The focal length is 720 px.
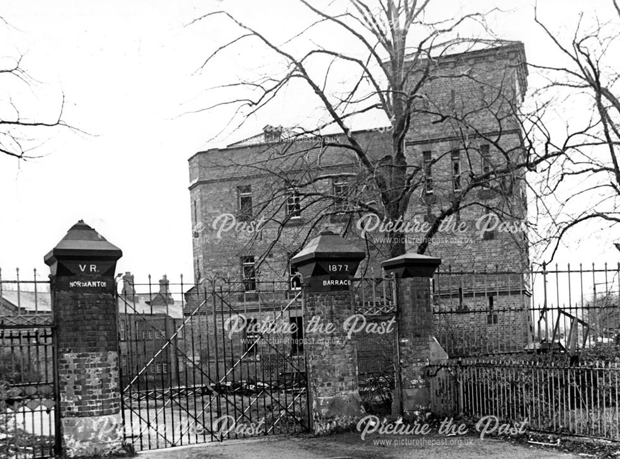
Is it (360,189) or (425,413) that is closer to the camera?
(425,413)

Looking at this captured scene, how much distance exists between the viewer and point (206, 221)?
32.1m

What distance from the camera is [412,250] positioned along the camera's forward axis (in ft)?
55.9

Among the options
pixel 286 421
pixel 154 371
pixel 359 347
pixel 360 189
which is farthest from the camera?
pixel 359 347

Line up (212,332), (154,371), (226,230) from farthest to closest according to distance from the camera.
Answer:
(226,230), (212,332), (154,371)

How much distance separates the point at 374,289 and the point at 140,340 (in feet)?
13.2

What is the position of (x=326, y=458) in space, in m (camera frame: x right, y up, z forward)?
(0.23, -3.10, 9.70)

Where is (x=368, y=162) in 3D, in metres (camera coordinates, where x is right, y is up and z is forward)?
(1.34, 1.51, 16.25)

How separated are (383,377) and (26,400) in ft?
22.9

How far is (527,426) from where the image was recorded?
10815mm

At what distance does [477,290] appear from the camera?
23990 mm

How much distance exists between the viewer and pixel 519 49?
17.6 metres

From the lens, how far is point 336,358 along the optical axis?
38.1 feet

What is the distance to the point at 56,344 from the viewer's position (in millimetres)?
9873

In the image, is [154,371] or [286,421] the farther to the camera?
[286,421]

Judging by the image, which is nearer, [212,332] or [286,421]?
[286,421]

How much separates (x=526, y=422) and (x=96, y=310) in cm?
658

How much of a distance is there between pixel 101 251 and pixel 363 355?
31.7 ft

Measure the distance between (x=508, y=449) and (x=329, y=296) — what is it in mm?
3550

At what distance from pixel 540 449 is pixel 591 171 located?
6.94 metres

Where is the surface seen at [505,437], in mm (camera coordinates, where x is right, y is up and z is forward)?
(2968, -3150, 10870)

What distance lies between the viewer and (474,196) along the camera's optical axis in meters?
24.9

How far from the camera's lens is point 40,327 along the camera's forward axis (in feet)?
31.9
